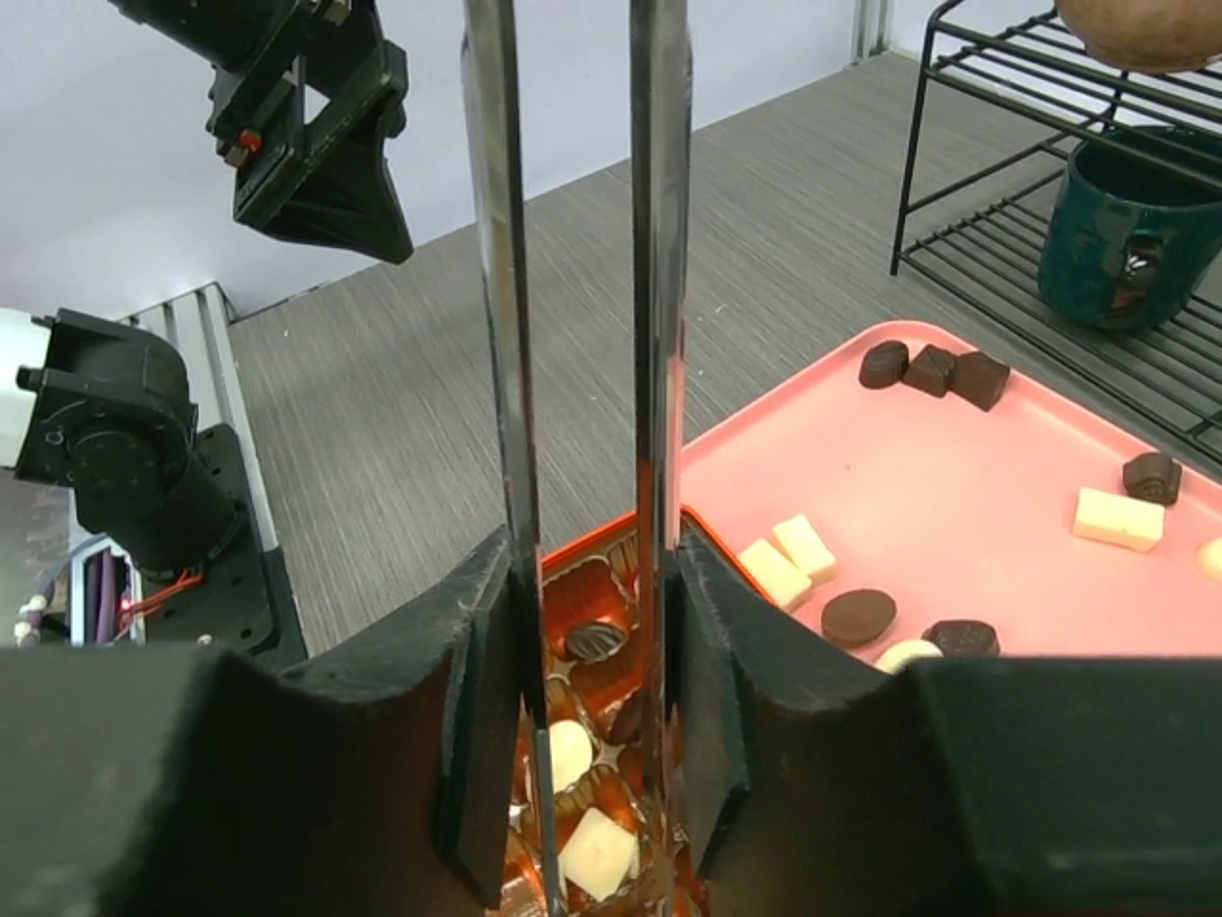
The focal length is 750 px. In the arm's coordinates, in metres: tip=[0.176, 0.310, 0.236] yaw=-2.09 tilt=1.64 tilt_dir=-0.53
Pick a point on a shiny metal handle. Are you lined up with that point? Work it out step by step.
Shiny metal handle: at (489, 42)
Where the gripper would land if lowered vertically: (691, 863)
Gap right in the image ≈ 0.006 m, after correcting for the viewing angle (in raw pixels, the point is left of the landing spot)
Gap up in the image ≈ -0.013 m, after correcting for the viewing angle (in raw pixels, the point is above the landing spot)
Image right, in the arm's axes = (cos(yaw), sin(yaw)) = (cos(-2.09), sin(-2.09)) = (-0.496, -0.868)
Image up, in the arm's axes = (-sin(yaw), cos(yaw)) = (0.868, -0.496)
Move = gap right × image right + gap up × image up = 0.006 × (-0.496, -0.868) + (-0.013) × (0.868, -0.496) = (-0.014, 0.001) m
New position = tip + move = (0.176, 0.310) + (-0.014, 0.001) = (0.162, 0.311) m
Length of the move = √((-0.014)² + 0.001²) = 0.014 m
Lined up (within 0.02 m)? 0.014 < 0.02, so yes
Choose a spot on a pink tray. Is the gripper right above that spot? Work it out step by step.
Pink tray: at (944, 501)
Where the gripper would land if lowered vertically: (691, 863)
Gap right in the image ≈ 0.146 m
Gap up in the image ≈ 0.168 m
Image right, in the arm's axes = (cos(yaw), sin(yaw)) = (cos(-2.09), sin(-2.09)) = (-0.496, -0.868)
Image up, in the arm's axes = (-sin(yaw), cos(yaw)) = (0.868, -0.496)
Move = gap right × image right + gap up × image up = 0.146 × (-0.496, -0.868) + 0.168 × (0.868, -0.496) = (0.073, -0.210) m
New position = tip + move = (0.176, 0.310) + (0.073, -0.210) = (0.249, 0.100) m
Length of the move = √(0.073² + (-0.210)²) = 0.222 m
Lined up (within 0.02 m)? 0.222 ≥ 0.02, so no
